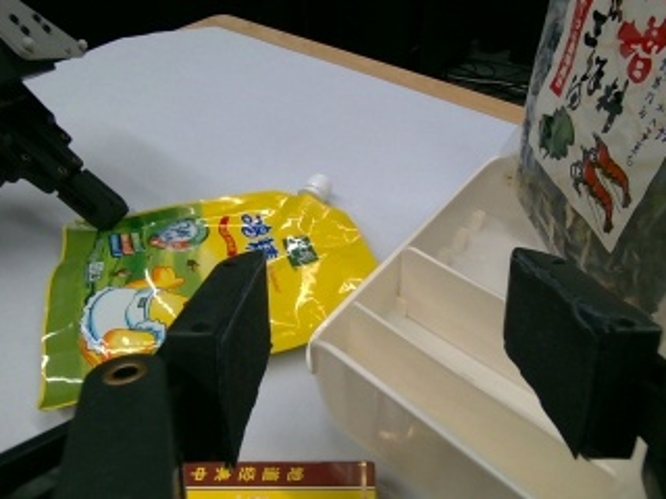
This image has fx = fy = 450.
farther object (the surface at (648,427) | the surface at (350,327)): surface at (350,327)
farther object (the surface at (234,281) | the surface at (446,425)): surface at (446,425)
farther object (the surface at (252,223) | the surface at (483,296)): surface at (252,223)
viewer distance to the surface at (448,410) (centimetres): 21
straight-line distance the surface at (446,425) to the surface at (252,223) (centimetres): 20
